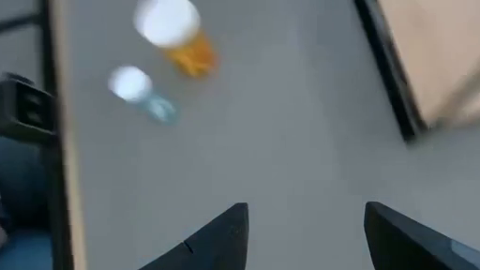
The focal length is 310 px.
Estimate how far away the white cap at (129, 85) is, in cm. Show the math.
Real span: about 2.5 cm
Edge pixels: (121, 97), (140, 70)
Span in pixels = sqrt((140 - 121)^2 + (97 - 70)^2) = 33 px
Depth = focal length * real span / span in pixels = 310 * 2.5 / 33 = 23.5 cm
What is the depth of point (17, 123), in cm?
25.8
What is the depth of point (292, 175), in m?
0.270
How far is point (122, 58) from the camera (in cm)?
31.3
